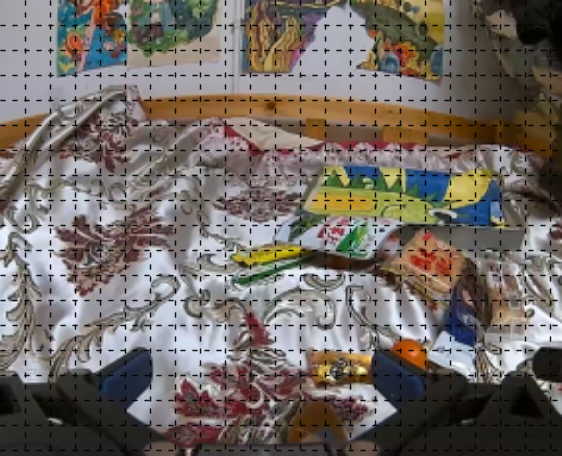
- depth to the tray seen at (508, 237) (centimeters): 40.9
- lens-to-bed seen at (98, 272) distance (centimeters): 32.7
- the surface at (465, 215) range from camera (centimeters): 52.6
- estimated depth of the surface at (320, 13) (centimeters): 73.5
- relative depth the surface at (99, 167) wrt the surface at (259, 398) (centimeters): 31.0
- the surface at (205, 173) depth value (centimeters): 65.8
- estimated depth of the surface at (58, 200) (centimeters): 40.8
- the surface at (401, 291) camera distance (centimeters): 34.2
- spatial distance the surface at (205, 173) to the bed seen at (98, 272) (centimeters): 36.8
